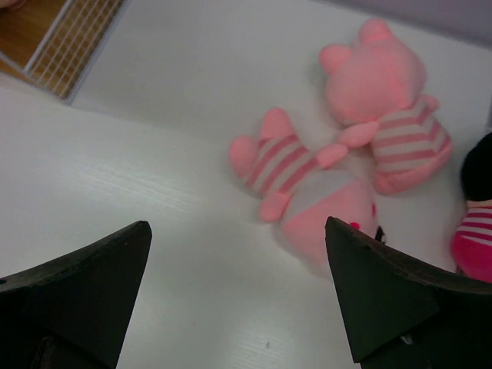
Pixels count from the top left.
Question: In which direction, right or left, would the pink plush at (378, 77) travel across the frame if it were taken away from the middle?
Answer: right

Question: If the pink plush were pushed straight away from the pink animal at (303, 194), which way would it move from the camera's view, left or right?
Answer: right

Question: Counting everything to the gripper's right as seen by the camera, is the pink animal one of the things counted?
Answer: yes

Question: Turn the image upside down: which of the pink animal or the pink plush would now appear lower?
Answer: the pink plush

Question: Scanning this photo from bottom to top, which of the pink plush or the pink animal do you reach last?
Answer: the pink plush

